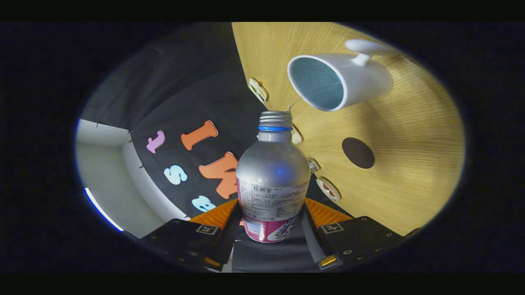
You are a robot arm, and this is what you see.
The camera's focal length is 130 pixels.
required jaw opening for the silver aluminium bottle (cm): 6.0
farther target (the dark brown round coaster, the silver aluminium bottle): dark brown round coaster
